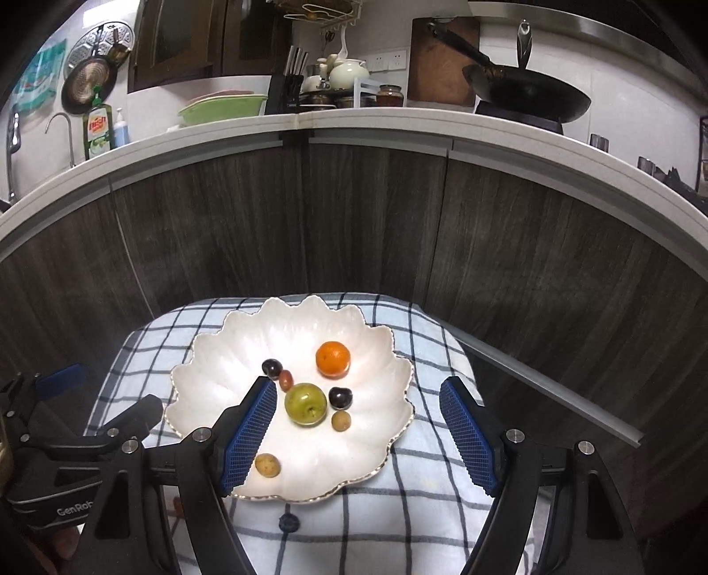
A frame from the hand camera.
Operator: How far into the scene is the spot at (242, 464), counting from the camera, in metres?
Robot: Maybe 0.078 metres.
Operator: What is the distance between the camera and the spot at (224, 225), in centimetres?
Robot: About 53.5 centimetres from the camera.
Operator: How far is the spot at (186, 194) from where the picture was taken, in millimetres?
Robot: Close to 433 millimetres.
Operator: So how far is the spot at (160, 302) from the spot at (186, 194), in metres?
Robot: Best guess: 0.237 metres.
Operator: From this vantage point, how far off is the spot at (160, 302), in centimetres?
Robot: That's 48.3 centimetres.
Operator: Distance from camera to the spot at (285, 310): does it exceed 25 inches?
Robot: no
